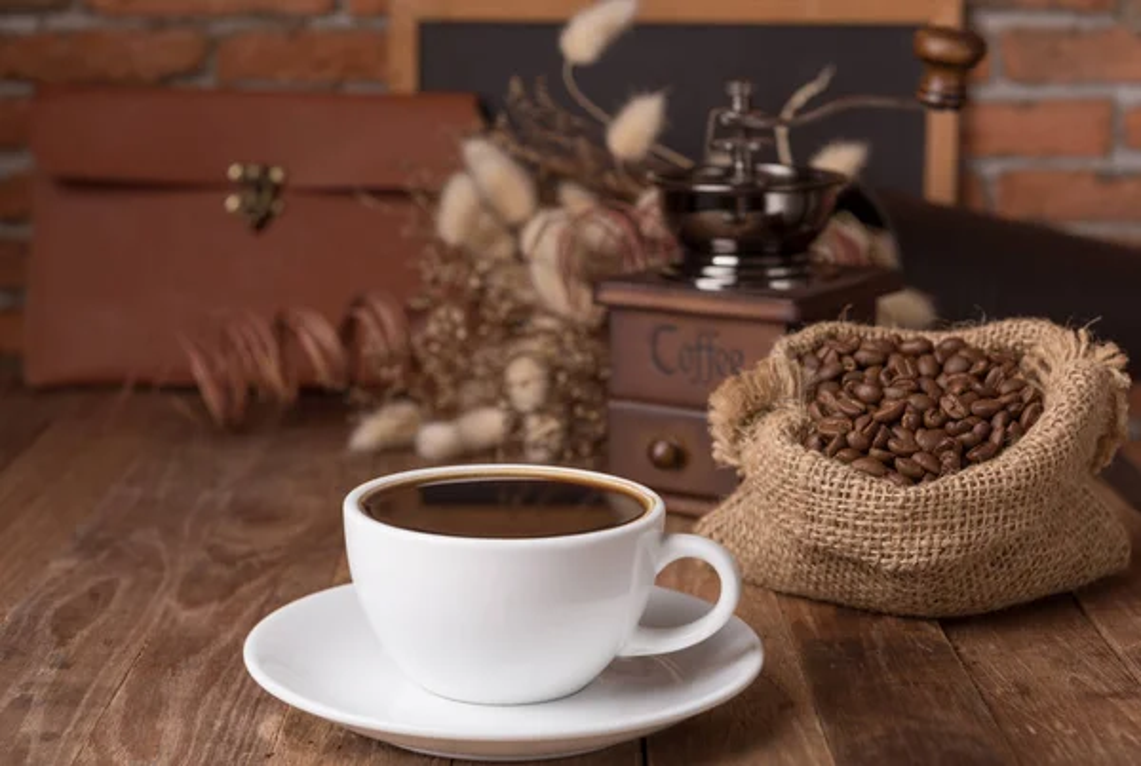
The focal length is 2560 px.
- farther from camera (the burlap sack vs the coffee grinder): The coffee grinder
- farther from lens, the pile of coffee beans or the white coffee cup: The pile of coffee beans
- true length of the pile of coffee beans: 9 centimetres
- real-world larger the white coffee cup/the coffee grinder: The coffee grinder
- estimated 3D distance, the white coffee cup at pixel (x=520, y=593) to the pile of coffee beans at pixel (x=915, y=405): 21 centimetres
